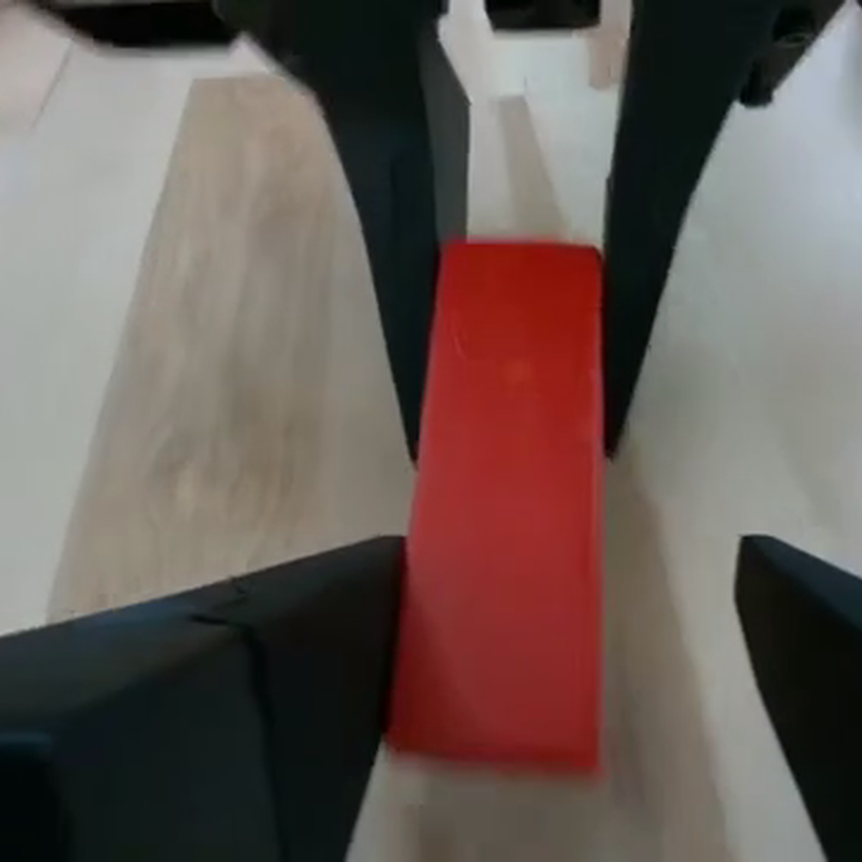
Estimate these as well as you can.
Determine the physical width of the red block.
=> roughly 2.4 cm
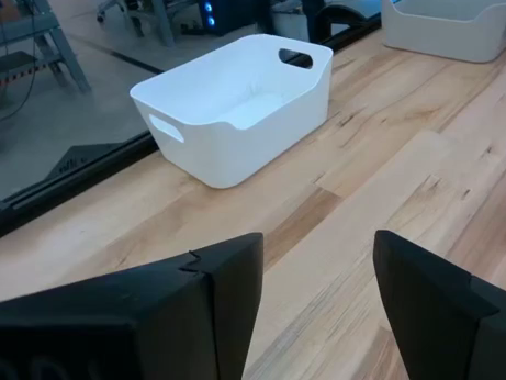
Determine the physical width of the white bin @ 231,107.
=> roughly 20.9 cm
